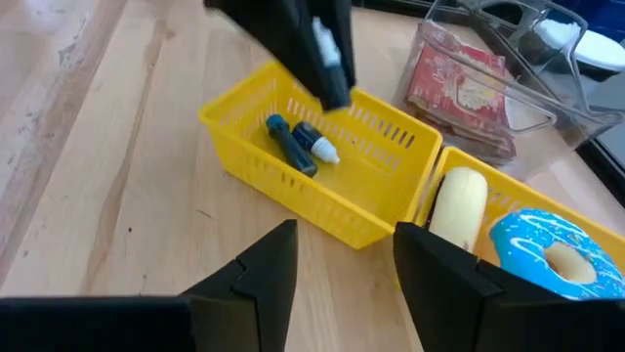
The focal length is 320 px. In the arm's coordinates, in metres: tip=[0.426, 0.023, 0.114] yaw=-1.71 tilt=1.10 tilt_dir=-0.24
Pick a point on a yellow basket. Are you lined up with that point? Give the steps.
Yellow basket: at (322, 171)
Where the gripper would land, going straight down: (296, 329)
Error right in the picture ~ 0.018 m
Error up in the picture ~ 0.127 m
Picture right, in the arm's axes = (cos(yaw), sin(yaw)) = (cos(-1.71), sin(-1.71)) = (-0.139, -0.990)
Picture up, in the arm's axes = (-sin(yaw), cos(yaw)) = (0.990, -0.139)
Move = error right * picture right + error up * picture up = 0.018 * (-0.139, -0.990) + 0.127 * (0.990, -0.139) = (0.123, -0.035) m
Target = tip + move = (0.426, 0.023) + (0.123, -0.035) = (0.549, -0.012) m
Distance to move = sqrt(0.123**2 + (-0.035)**2) = 0.128 m
Lined up (within 0.02 m)? 0.128 >= 0.02, so no
